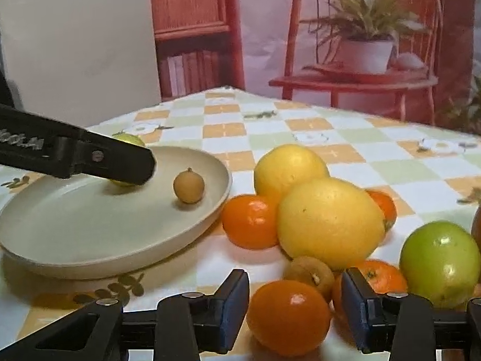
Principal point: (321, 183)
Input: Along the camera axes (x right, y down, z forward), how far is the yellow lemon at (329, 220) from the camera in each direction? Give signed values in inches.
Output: 0.7, 0.8, 8.3
